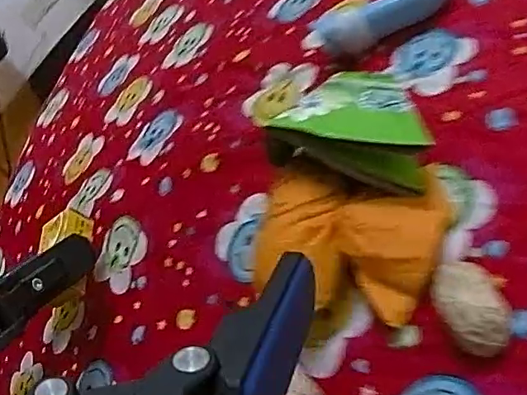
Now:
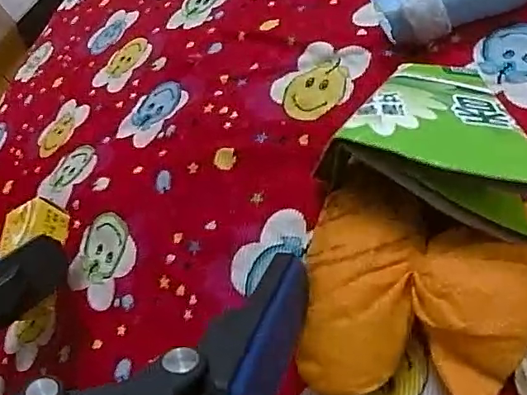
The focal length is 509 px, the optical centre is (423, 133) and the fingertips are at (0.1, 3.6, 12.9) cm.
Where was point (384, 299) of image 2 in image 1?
[317, 239]
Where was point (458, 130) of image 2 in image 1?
[360, 113]
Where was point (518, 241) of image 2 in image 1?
[412, 194]
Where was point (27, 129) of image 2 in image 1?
[52, 163]
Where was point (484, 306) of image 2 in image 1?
[390, 237]
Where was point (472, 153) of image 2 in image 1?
[367, 128]
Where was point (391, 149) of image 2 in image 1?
[302, 129]
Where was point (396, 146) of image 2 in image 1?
[306, 127]
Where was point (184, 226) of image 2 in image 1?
[182, 217]
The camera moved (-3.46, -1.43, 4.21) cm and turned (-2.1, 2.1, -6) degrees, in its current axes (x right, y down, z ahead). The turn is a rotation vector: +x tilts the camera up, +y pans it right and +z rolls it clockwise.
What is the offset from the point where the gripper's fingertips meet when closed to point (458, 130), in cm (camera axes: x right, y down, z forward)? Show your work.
Same point in image 1: (360, 113)
Lens distortion: small
Corrected for the turn = (360, 113) rotated by (2.1, -2.1, 6) degrees = (344, 87)
Disparity in x = 344 - 458 = -114 px
Pixels from centre = 344 - 423 = -79 px
Depth = (focal length · move right - pixels from centre · move ahead) / disparity = (509 · (-3.46) - (-79) · 4.21) / (-114) = (-1761.14 - (-332.59)) / (-114) = -1428.55 / (-114) = 12.5 cm
Right of the camera = (x - centre x) · depth / focal length = (458 - 423) · 12.5 / 509 = 0.9 cm
Down from the camera = (y - centre y) · depth / focal length = (130 - 133) · 12.5 / 509 = -0.1 cm
Offset = (right, down, depth) - fingertips = (0.9, -0.1, 12.5) - (0.1, 3.6, 12.9) = (0.8, -3.7, -0.4) cm
Between the fingers? no
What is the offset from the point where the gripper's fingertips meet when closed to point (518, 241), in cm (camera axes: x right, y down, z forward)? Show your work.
Same point in image 1: (412, 194)
Lens distortion: small
Corrected for the turn = (412, 194) rotated by (2.1, -2.1, 6) degrees = (388, 173)
Disparity in x = 388 - 518 = -130 px
Pixels from centre = 388 - 423 = -35 px
Depth = (focal length · move right - pixels from centre · move ahead) / disparity = (509 · (-3.46) - (-35) · 4.21) / (-130) = (-1761.14 - (-147.35)) / (-130) = -1613.79 / (-130) = 12.4 cm
Right of the camera = (x - centre x) · depth / focal length = (518 - 423) · 12.4 / 509 = 2.3 cm
Down from the camera = (y - centre y) · depth / focal length = (241 - 133) · 12.4 / 509 = 2.6 cm
Offset = (right, down, depth) - fingertips = (2.3, 2.6, 12.4) - (0.1, 3.6, 12.9) = (2.2, -1.0, -0.5) cm
Between the fingers? maybe
